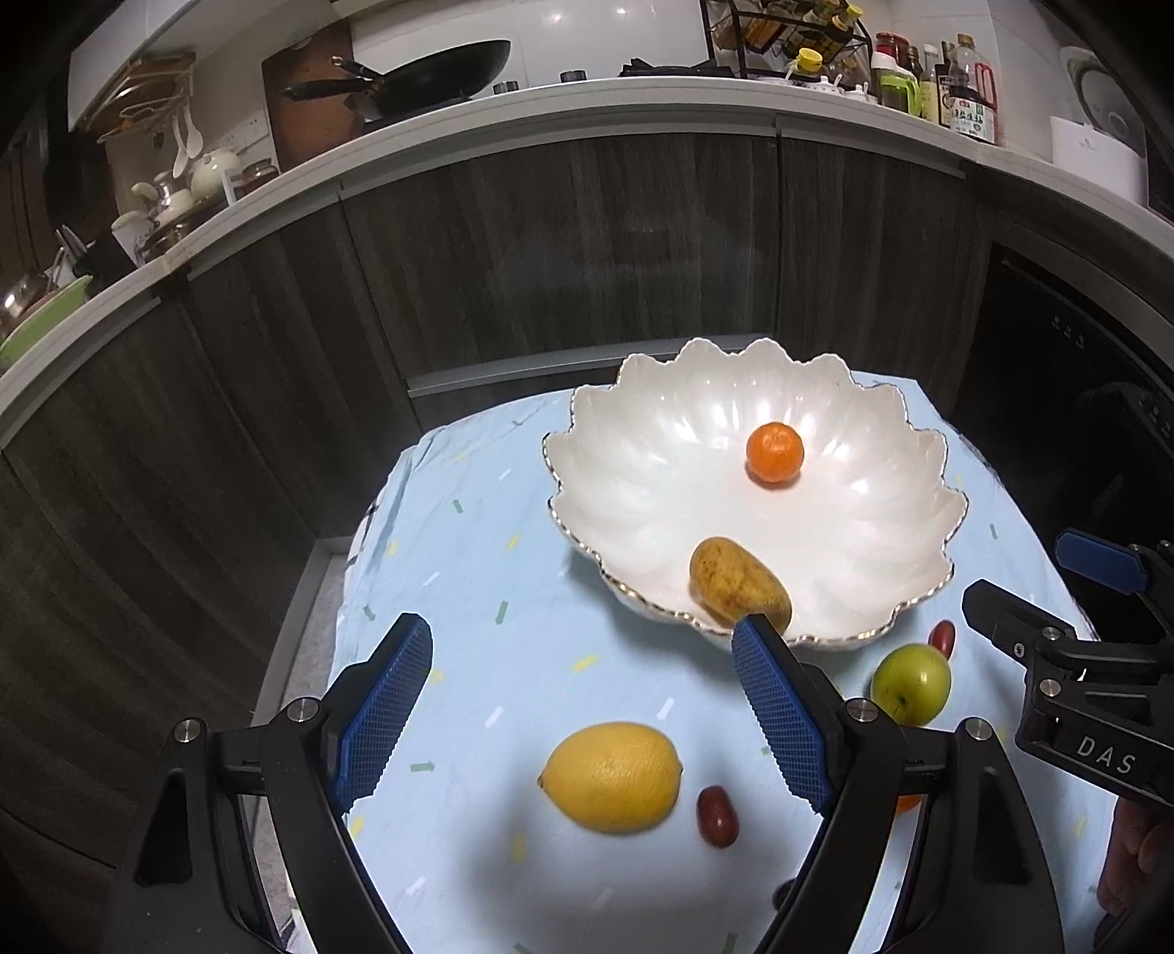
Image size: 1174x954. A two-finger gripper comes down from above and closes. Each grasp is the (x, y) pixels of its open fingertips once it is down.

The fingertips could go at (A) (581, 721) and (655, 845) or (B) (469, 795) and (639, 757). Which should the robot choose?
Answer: A

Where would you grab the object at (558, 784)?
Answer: [[525, 799], [699, 754]]

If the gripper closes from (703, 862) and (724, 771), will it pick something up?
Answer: Yes

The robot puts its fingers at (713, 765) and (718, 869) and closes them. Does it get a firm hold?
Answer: Yes

